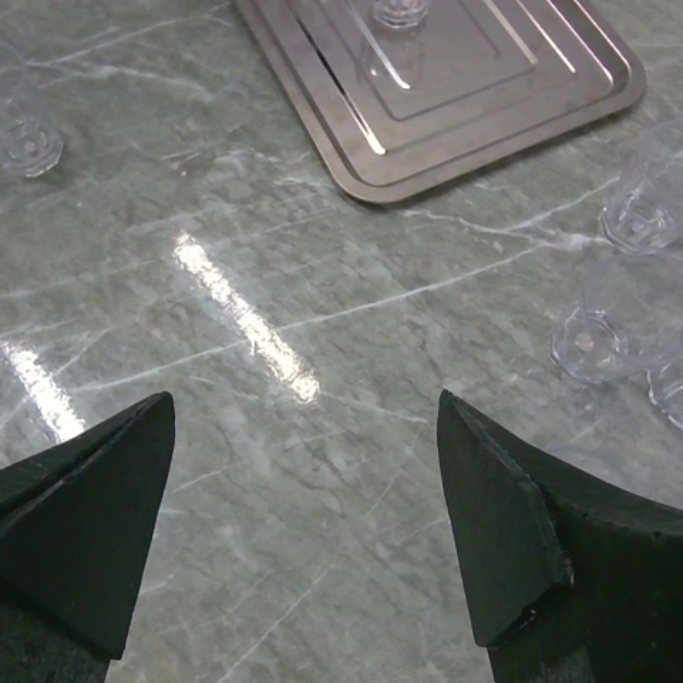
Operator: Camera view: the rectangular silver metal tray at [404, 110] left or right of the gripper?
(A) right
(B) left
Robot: A
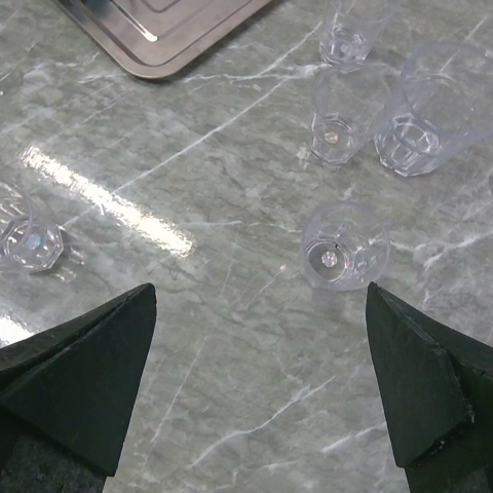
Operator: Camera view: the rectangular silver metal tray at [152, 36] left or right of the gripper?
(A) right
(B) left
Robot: B
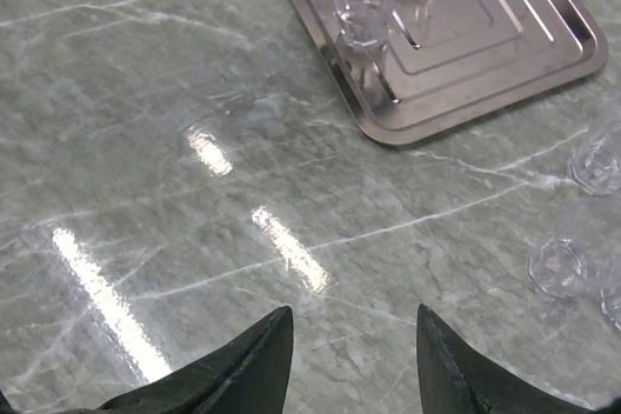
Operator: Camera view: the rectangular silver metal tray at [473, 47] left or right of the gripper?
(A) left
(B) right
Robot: B
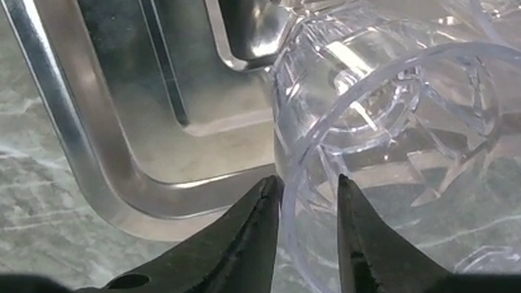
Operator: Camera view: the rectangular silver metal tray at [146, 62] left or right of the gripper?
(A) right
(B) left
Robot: B
